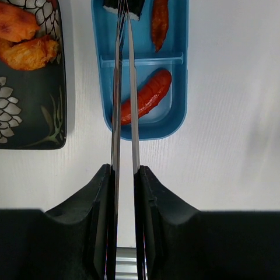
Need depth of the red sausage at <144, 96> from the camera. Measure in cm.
28.5
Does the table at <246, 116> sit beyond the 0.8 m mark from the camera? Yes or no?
no
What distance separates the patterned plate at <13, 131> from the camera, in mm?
304
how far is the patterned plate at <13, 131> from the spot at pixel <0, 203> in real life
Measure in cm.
14.0
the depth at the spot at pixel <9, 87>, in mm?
287
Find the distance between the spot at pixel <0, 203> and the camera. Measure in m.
0.360
